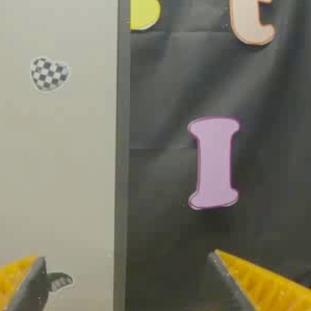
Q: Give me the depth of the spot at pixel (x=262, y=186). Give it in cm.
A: ~102.6 cm.
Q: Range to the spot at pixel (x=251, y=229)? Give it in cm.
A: ~103.4 cm.
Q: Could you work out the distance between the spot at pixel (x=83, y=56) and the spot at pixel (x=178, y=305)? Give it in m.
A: ~0.958 m.
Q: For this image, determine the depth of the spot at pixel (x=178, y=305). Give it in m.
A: ~1.021 m.
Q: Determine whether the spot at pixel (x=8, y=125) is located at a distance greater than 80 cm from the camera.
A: No.
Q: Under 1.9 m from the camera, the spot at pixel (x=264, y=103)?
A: Yes.
